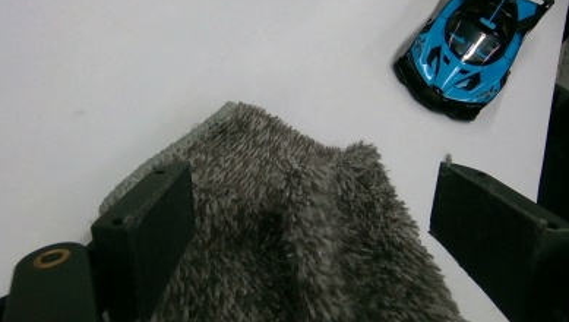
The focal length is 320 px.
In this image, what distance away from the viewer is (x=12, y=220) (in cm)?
14.1

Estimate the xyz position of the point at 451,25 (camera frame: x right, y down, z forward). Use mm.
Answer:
(119, -97, 225)

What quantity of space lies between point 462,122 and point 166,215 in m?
0.212

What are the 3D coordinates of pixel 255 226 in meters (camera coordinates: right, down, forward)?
(-0.011, 0.025, 0.124)

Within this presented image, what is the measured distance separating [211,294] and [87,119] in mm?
122

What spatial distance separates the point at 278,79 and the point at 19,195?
149 millimetres

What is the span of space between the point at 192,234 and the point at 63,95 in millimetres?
123

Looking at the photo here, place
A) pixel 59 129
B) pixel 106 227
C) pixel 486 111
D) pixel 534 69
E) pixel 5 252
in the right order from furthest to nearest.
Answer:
1. pixel 534 69
2. pixel 486 111
3. pixel 59 129
4. pixel 5 252
5. pixel 106 227

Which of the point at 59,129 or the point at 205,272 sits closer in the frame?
the point at 205,272

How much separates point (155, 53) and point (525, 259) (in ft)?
0.666

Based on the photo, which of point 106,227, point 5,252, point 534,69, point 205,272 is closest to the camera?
point 106,227

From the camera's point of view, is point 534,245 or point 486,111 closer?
point 534,245

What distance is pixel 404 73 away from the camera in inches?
8.63

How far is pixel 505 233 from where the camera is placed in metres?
0.071

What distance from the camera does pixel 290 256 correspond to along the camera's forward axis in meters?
0.097

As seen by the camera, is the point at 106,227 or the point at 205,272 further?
the point at 205,272

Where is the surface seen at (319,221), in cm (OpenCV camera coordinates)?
(1.1, 1.9, 9.8)

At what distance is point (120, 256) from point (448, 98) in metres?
0.208

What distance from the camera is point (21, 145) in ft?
0.512

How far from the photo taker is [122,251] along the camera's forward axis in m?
0.063

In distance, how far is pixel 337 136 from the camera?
19.3 centimetres

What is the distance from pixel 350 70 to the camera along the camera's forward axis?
0.219 meters

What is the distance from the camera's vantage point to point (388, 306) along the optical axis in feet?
0.349
